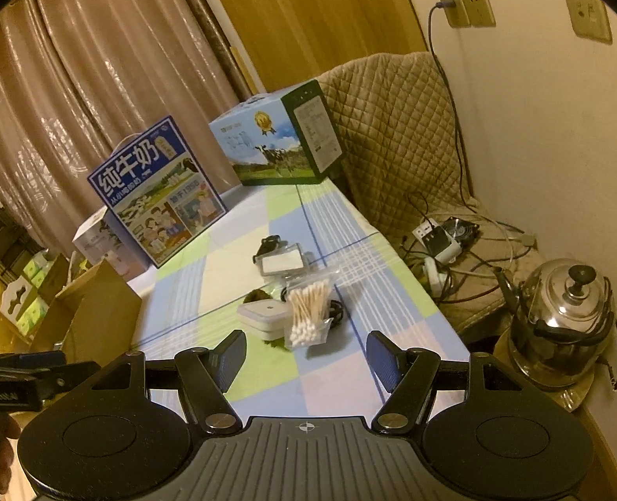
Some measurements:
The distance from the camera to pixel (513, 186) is 64.4 centimeters.
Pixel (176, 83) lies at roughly 122.1 centimeters from the camera.
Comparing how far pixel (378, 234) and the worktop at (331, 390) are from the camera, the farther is pixel (378, 234).
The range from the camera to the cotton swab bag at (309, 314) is 30.0 centimeters.
